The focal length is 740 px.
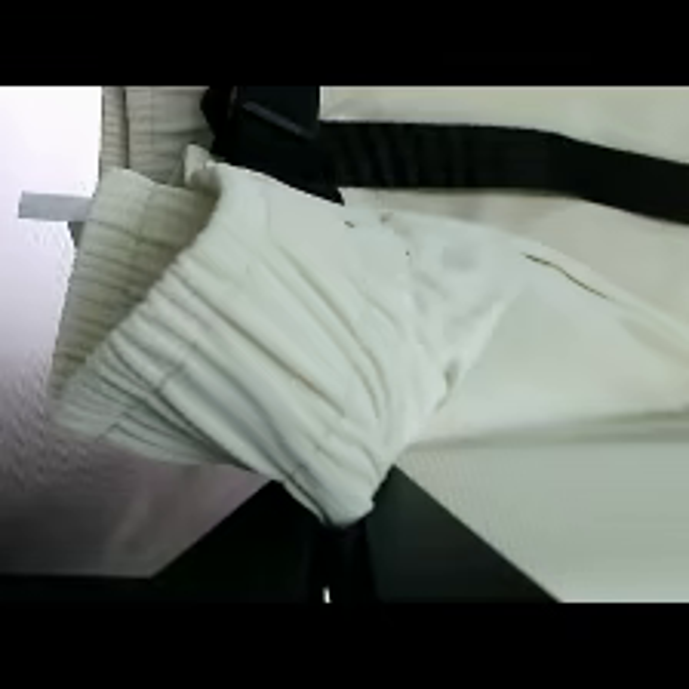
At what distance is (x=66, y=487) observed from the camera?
34.0cm

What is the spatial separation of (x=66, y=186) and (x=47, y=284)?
0.138ft

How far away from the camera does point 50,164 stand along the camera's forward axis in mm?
293

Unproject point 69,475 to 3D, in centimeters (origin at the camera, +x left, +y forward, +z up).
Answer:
(11.5, 33.8, -5.5)

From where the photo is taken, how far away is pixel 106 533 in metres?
0.350

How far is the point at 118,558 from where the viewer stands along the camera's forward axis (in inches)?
13.89

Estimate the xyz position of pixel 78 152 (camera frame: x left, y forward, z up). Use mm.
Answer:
(96, 292, 81)

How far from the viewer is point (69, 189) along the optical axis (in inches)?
11.70

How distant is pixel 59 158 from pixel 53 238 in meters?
0.033

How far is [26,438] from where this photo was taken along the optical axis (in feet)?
1.083

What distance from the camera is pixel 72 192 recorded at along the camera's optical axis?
298mm

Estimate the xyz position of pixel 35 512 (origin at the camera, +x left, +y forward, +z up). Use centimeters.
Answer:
(13.2, 34.2, -7.2)

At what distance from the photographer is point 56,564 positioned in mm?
351

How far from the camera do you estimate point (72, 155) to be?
0.292 metres
